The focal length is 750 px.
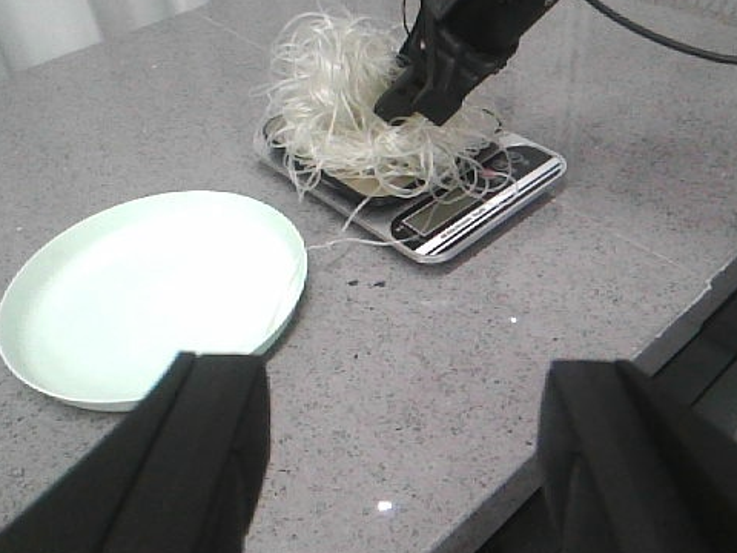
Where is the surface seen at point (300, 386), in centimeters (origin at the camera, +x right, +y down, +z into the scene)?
(-3.8, 6.1, 42.5)

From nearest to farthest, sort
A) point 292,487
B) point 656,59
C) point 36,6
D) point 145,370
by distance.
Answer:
1. point 292,487
2. point 145,370
3. point 656,59
4. point 36,6

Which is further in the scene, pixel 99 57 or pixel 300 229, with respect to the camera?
pixel 99 57

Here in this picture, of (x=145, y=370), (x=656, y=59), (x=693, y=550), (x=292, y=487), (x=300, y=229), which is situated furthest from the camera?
(x=656, y=59)

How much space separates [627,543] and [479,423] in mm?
321

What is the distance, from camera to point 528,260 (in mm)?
482

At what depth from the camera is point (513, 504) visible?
1.278 feet

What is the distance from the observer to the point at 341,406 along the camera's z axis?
412mm

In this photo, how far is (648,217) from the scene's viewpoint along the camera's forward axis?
50.3cm

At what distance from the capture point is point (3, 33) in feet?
2.488

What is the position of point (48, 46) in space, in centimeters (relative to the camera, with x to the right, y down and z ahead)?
(-32.3, -23.2, 77.3)

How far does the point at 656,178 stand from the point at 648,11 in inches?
11.54

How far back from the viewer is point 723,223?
0.491 metres

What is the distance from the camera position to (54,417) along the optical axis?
42.7 cm

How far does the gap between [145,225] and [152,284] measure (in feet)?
0.197

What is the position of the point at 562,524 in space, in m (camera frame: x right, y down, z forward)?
(0.026, 0.033, 0.102)

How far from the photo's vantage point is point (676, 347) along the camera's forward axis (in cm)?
45.4

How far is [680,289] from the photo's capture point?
1.477 feet

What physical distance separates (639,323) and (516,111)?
0.252 m

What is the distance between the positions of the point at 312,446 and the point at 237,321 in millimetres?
100

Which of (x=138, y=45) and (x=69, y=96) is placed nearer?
(x=69, y=96)

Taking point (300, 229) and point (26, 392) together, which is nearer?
point (26, 392)
